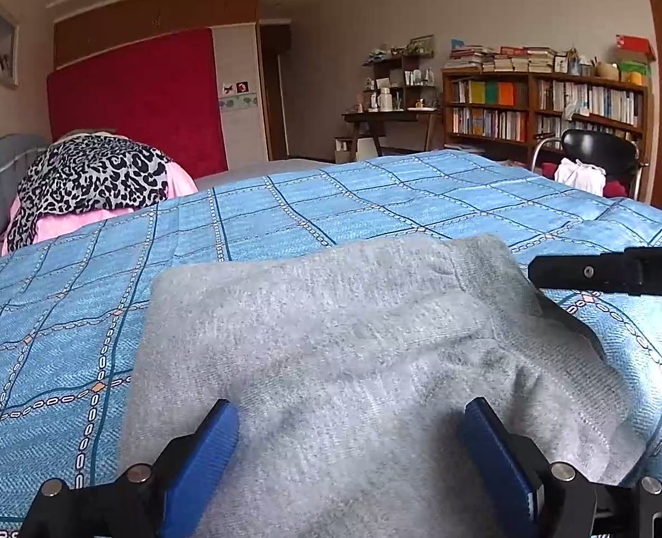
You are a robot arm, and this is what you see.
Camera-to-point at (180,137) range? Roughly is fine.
Its depth is about 10 feet.
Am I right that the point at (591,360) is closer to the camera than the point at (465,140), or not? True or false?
True
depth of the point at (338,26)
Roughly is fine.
12 feet from the camera.
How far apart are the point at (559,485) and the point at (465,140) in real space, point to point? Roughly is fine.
Looks like 10 feet.
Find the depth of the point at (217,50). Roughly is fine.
I'd say 10 feet.
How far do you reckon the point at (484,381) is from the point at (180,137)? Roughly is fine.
roughly 12 feet
